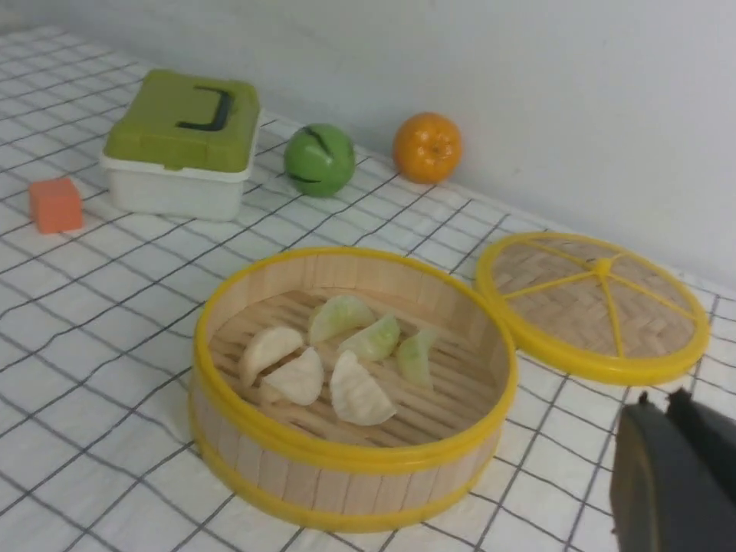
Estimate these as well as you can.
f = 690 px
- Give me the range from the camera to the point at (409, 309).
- 0.573 metres
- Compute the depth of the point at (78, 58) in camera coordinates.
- 0.980 metres
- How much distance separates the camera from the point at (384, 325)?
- 0.516 metres
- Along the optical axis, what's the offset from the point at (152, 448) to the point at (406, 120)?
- 0.347 metres
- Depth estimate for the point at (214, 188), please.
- 0.640 metres
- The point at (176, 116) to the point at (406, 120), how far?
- 0.274 metres
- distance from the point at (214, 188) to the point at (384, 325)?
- 0.228 metres
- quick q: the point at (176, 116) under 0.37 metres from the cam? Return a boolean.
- false
